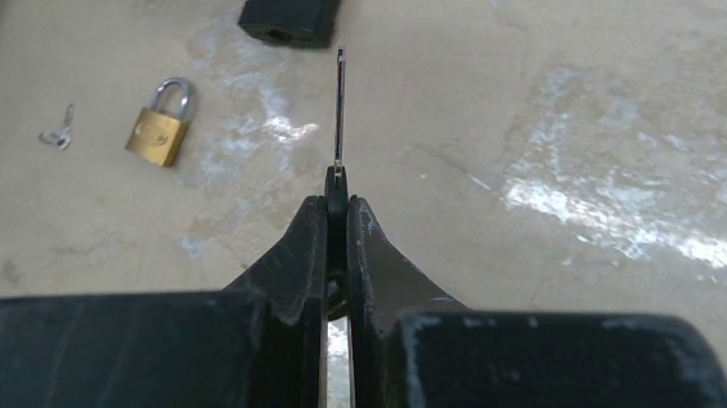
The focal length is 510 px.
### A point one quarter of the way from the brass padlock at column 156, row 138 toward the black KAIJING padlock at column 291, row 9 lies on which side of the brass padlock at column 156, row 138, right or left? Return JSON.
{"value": "right"}

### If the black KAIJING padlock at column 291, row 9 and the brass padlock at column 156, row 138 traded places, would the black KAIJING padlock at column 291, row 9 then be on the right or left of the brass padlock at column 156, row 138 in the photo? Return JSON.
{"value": "left"}

